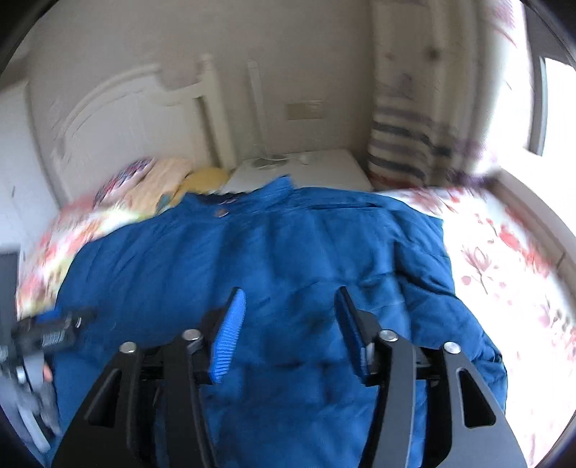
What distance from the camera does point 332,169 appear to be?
2.623 ft

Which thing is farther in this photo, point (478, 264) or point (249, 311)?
point (478, 264)

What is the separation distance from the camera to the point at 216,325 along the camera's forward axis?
0.078 metres

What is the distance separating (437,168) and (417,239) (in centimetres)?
45.0

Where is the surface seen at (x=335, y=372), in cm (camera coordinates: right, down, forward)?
(3.0, 8.5, 12.0)

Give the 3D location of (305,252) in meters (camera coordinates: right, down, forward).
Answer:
(0.014, 0.012, 0.179)

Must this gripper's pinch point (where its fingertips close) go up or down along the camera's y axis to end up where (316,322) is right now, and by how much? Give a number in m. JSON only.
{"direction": "down", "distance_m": 0.021}

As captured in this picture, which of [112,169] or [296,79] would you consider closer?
[296,79]

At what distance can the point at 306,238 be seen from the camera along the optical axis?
19.1 centimetres

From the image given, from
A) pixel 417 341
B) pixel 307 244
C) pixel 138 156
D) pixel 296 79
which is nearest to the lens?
pixel 417 341

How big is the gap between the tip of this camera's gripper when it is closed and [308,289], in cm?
3.3

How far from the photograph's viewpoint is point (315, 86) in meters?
0.804

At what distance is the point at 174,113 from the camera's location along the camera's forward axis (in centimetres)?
84.6

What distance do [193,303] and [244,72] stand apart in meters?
0.994

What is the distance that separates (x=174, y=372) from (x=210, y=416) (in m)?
0.102

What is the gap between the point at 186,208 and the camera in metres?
0.348

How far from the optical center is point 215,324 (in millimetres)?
79

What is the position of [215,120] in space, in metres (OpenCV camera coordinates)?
(-0.333, -0.539, 0.870)

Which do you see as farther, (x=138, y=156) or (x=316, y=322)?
(x=138, y=156)

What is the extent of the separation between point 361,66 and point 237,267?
3.339 feet

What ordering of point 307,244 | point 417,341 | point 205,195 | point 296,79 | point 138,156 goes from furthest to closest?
point 138,156 → point 296,79 → point 205,195 → point 307,244 → point 417,341

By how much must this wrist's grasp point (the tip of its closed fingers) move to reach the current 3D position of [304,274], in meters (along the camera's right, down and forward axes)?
(0.011, -0.009, 0.038)

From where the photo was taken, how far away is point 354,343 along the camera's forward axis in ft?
0.254

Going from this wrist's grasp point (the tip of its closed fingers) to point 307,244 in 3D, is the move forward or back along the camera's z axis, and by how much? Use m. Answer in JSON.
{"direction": "forward", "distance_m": 0.056}

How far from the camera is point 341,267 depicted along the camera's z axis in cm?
17.0

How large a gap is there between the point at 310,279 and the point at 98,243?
0.321m

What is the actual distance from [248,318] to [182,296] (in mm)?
62
